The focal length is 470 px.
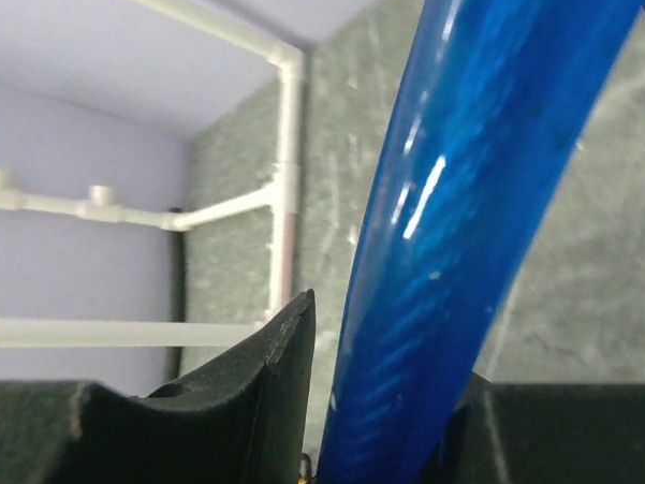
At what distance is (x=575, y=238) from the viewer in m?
0.33

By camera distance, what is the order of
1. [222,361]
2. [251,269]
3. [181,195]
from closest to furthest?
[222,361] → [251,269] → [181,195]

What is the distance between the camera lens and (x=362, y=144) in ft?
1.79

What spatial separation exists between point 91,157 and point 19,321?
20.54 inches

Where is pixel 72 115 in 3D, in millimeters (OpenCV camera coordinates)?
(-448, -228, 879)

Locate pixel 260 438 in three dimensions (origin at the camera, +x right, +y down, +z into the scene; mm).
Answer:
(-10, 31, 74)

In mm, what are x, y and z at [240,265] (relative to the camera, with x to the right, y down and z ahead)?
(-125, 37, 738)

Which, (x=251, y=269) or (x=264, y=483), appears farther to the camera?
(x=251, y=269)

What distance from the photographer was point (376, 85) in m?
0.54

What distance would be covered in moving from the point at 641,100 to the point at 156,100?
76.1cm

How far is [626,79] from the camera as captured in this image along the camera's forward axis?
0.32 meters

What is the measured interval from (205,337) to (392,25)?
16.26 inches

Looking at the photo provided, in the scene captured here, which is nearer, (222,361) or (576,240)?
(222,361)

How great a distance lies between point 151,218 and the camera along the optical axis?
0.88m

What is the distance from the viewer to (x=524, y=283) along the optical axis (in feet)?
1.18

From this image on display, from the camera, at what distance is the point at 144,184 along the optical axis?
3.063 ft

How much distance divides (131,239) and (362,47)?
0.57 m

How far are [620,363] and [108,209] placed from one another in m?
0.79

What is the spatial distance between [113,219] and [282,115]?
0.39m

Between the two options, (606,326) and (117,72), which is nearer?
(606,326)

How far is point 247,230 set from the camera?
2.417ft

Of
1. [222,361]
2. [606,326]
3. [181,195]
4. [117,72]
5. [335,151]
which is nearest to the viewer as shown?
[222,361]

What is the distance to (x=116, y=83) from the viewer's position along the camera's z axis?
0.80m
